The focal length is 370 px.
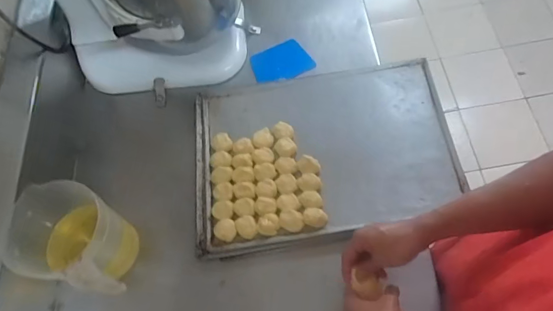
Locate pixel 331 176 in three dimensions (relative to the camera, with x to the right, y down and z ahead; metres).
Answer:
(0.099, 0.039, 0.656)

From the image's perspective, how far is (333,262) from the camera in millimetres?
623

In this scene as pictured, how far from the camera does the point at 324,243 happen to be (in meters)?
0.63

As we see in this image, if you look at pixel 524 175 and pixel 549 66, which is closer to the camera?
pixel 524 175

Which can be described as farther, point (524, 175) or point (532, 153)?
point (532, 153)

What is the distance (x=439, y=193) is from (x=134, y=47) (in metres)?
0.67

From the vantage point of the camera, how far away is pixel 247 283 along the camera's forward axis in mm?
627

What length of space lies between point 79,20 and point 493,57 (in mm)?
1680

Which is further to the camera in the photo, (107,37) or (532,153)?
(532,153)

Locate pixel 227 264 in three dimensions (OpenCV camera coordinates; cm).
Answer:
(-8.4, 19.0, 64.6)

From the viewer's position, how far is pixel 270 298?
610 millimetres

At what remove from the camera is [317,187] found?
64.8cm

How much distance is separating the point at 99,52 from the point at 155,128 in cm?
18.9

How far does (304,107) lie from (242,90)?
137mm

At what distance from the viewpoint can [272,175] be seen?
2.200 feet

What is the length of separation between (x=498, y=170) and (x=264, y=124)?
1154mm

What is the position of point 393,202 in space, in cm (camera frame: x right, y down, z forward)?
(20.3, 8.2, 62.2)

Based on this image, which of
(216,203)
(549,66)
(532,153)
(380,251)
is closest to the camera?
(380,251)

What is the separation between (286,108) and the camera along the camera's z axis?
0.75m

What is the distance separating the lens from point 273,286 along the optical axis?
2.038 feet

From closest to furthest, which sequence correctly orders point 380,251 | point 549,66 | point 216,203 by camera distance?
1. point 380,251
2. point 216,203
3. point 549,66

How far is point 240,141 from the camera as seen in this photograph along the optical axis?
0.71m

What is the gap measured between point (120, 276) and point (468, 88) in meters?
1.59
